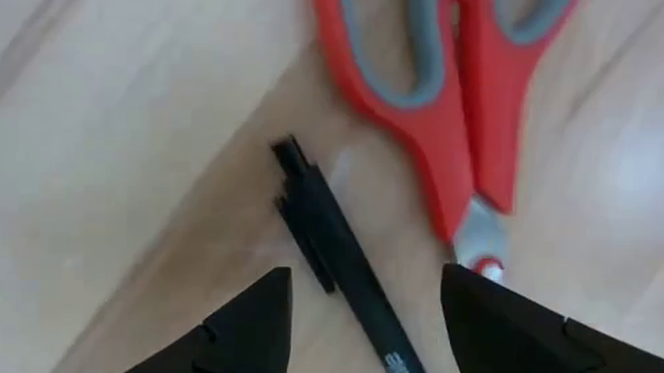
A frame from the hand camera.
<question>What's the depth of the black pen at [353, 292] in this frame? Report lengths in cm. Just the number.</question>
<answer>11.4</answer>
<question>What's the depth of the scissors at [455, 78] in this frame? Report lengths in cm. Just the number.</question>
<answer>10.7</answer>
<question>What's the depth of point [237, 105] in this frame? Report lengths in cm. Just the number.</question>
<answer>10.5</answer>
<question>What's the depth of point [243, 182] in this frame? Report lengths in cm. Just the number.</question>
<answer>10.9</answer>
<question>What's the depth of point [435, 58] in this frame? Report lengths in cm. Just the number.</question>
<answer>10.5</answer>
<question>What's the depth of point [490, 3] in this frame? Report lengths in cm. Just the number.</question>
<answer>10.6</answer>
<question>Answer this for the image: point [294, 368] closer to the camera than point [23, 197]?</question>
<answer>No</answer>
